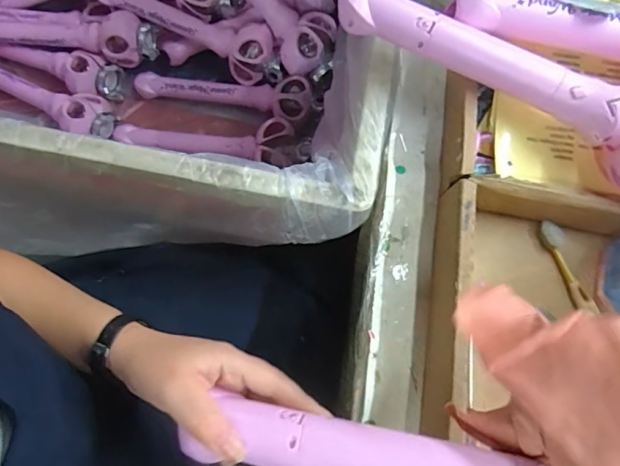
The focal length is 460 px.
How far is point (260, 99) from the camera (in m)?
0.817
